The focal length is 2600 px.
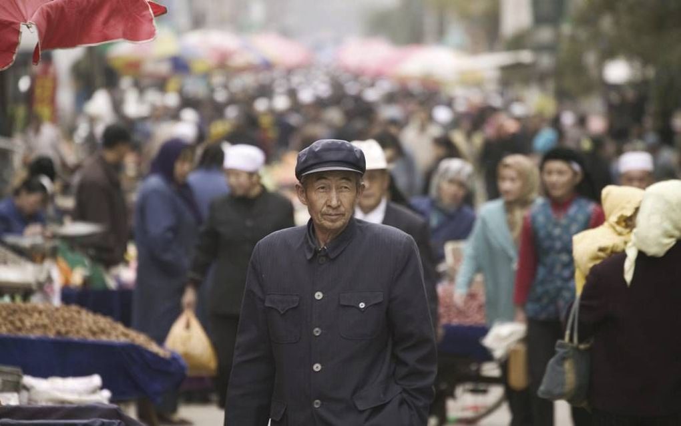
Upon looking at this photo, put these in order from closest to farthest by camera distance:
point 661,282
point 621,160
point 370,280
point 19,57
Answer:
point 370,280 < point 661,282 < point 621,160 < point 19,57

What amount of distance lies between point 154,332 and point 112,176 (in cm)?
333

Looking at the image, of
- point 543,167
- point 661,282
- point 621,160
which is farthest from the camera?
point 621,160

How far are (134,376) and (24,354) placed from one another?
0.64 metres

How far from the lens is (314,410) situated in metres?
8.53

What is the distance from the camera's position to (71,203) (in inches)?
1055

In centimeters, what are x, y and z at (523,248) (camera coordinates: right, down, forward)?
(100, 20, 1423)

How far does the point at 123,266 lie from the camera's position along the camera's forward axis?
20.8 metres

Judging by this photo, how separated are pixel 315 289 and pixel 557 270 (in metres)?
5.55

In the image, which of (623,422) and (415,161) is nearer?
(623,422)

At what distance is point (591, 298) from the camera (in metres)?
11.1

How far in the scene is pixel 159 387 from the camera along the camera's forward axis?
13818 mm

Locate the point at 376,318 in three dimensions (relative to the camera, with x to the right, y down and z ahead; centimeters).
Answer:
(12, 35, 856)

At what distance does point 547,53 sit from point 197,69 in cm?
1500

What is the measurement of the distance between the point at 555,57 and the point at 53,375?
2166 inches

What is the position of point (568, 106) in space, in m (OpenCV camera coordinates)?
(6.98, -3.26, 79.52)

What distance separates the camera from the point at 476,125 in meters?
45.6

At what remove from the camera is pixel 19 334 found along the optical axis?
13291mm

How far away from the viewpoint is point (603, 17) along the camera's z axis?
42.9 meters

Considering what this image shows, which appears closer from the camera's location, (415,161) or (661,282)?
(661,282)

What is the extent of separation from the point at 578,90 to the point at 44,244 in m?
41.1

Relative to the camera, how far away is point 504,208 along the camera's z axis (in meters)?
15.8

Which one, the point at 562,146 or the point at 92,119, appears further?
the point at 92,119
